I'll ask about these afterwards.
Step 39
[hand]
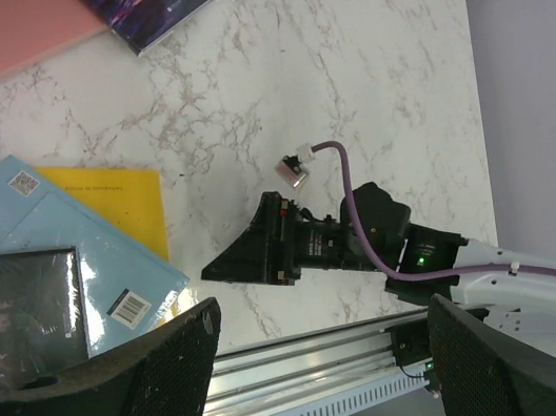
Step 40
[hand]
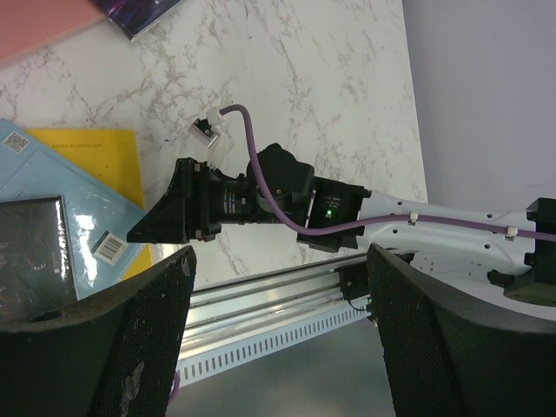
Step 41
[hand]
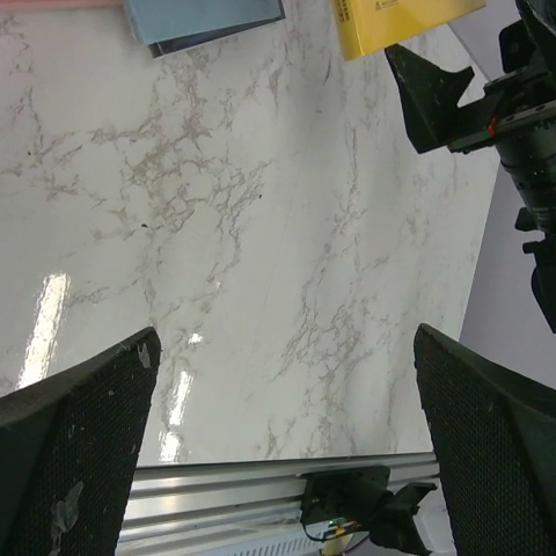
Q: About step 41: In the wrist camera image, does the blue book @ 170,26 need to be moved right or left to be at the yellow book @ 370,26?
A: right
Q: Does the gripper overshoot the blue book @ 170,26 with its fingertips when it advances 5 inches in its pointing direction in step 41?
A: no
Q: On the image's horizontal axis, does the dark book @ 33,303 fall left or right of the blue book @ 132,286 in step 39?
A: left
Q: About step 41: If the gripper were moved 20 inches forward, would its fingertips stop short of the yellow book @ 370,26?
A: no
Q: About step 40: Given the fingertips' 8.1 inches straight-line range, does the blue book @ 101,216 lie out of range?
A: yes
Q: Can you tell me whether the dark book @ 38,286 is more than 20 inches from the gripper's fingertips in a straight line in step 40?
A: no
